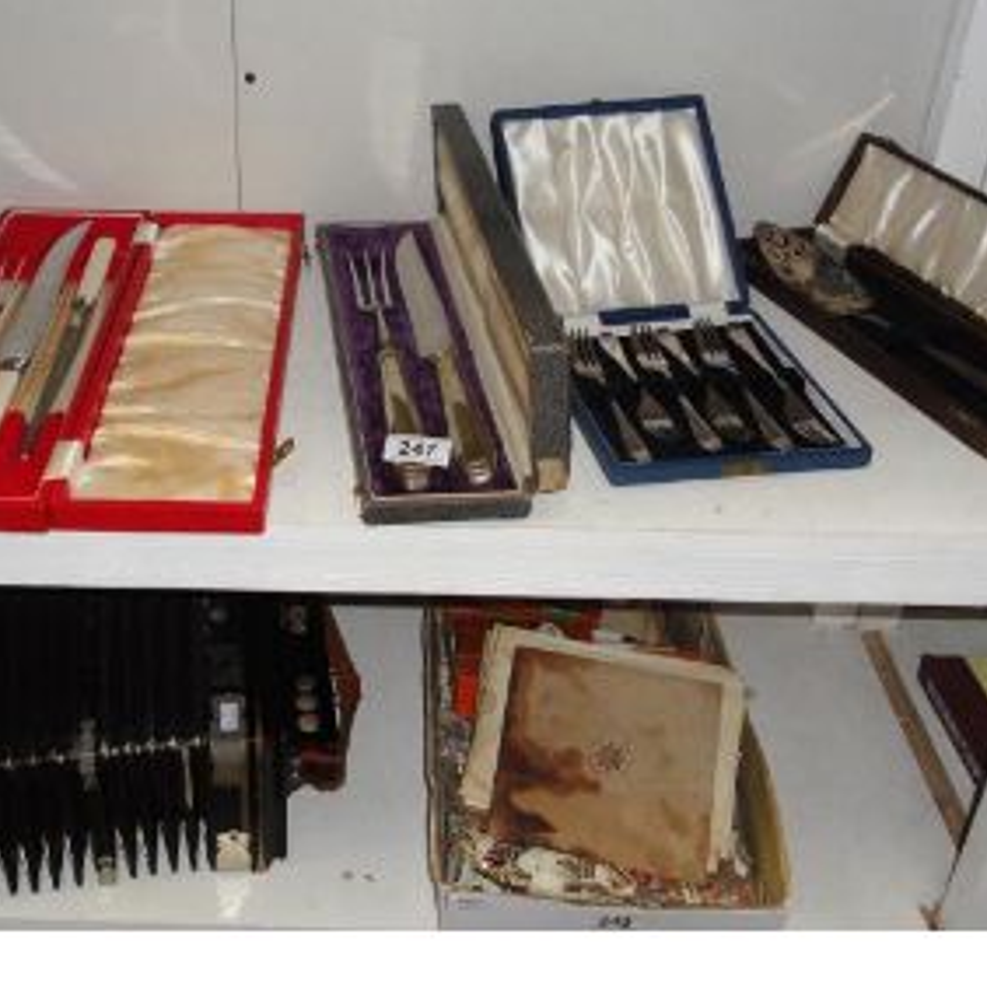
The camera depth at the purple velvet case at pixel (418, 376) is 1.24 m.
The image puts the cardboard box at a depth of 1.24 m.
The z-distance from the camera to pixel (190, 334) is 1.27 m.
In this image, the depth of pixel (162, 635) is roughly 1.33 m.
